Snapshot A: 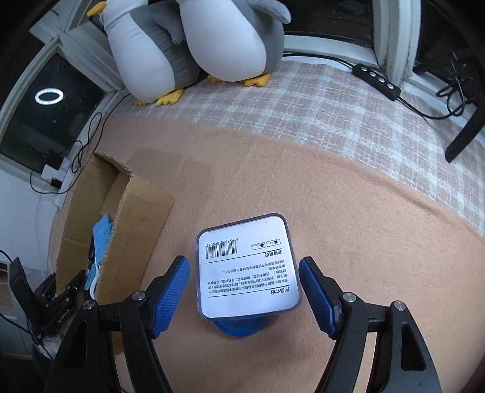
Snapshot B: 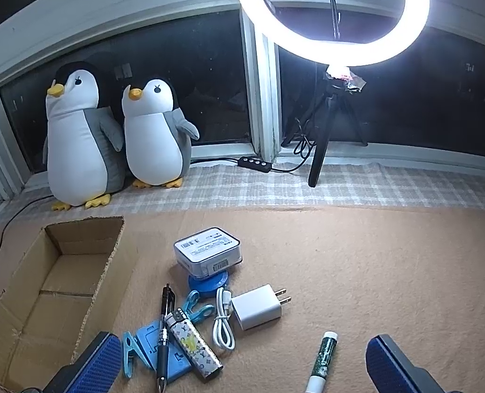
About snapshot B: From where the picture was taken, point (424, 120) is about 21.4 in away.
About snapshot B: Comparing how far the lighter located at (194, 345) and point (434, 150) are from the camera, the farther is point (434, 150).
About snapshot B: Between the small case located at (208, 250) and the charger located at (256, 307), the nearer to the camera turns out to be the charger.
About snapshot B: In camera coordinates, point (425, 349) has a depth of 9.3 in.
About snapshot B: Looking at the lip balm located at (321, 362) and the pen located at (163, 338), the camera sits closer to the lip balm.
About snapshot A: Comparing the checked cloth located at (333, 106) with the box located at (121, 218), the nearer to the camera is the box.
